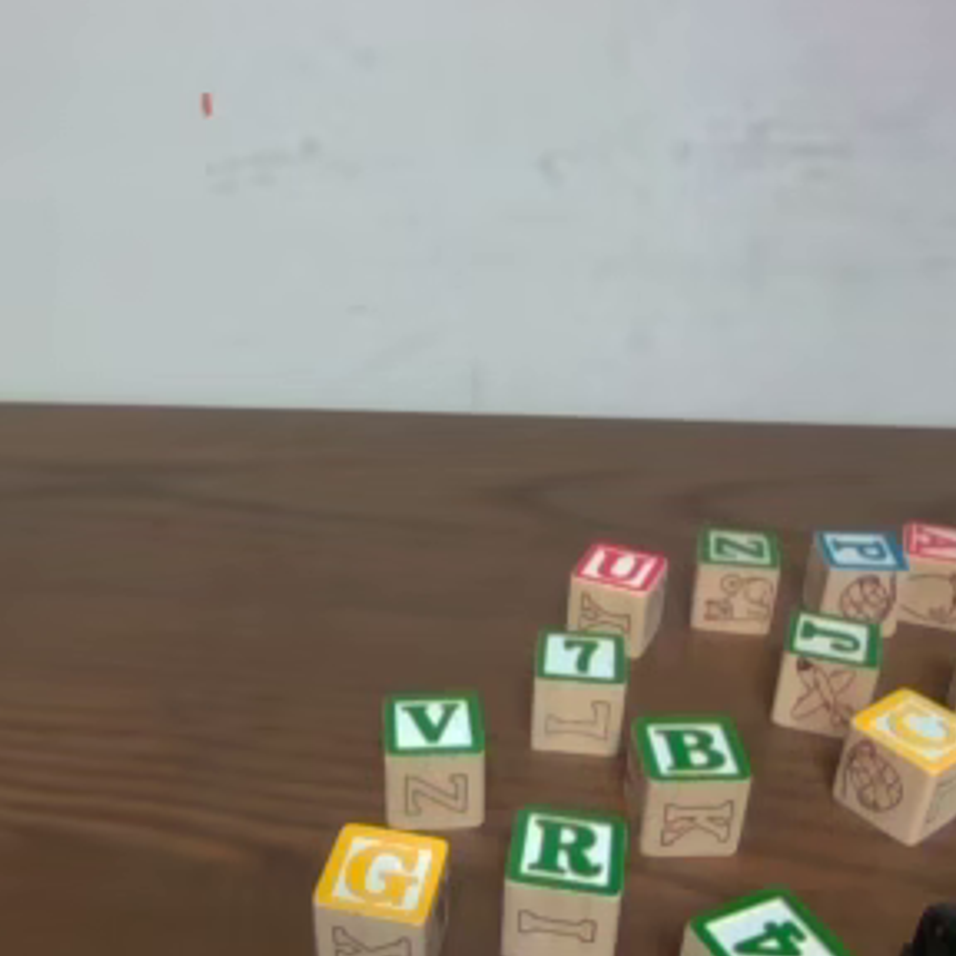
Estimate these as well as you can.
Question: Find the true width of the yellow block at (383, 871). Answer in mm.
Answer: Probably around 30 mm.

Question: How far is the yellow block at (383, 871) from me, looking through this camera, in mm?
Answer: 284 mm from the camera.

